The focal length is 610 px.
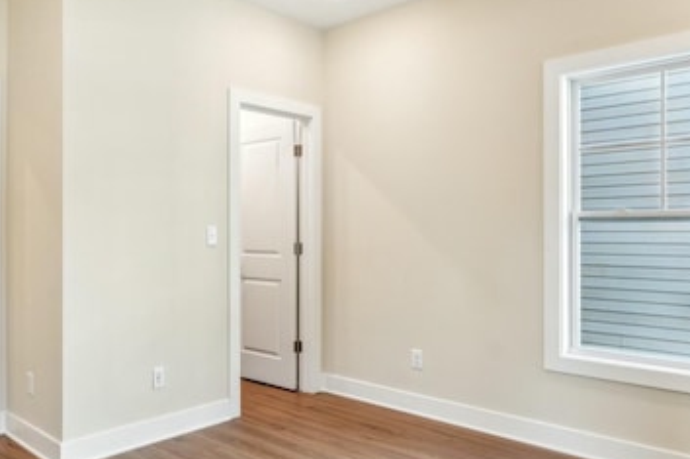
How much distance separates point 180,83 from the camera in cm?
361

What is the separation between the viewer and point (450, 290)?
399cm

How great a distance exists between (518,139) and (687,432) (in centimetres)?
172

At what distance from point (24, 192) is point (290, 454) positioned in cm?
212

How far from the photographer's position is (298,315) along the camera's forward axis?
15.2ft

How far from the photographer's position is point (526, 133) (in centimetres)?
370

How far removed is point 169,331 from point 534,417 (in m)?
2.18

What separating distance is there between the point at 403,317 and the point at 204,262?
4.60ft

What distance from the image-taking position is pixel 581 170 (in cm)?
364

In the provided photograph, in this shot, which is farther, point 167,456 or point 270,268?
point 270,268

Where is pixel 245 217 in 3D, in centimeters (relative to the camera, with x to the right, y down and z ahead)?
(-83, -10, 492)

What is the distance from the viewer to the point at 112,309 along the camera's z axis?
128 inches

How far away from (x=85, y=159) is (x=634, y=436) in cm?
321

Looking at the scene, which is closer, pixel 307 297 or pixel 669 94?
pixel 669 94

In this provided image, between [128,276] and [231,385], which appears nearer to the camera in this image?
[128,276]

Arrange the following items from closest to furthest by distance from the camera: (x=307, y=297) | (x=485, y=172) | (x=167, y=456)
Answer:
(x=167, y=456) → (x=485, y=172) → (x=307, y=297)

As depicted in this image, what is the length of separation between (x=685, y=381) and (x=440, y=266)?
1.41 meters

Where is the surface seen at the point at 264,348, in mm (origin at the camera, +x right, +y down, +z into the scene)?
(-659, 949, 4838)

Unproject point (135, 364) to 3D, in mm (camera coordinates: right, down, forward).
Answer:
(-1206, 773, 3378)

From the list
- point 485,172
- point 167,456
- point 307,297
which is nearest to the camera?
point 167,456

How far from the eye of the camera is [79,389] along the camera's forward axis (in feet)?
10.1

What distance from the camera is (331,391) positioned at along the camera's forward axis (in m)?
4.60

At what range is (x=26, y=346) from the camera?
3323mm
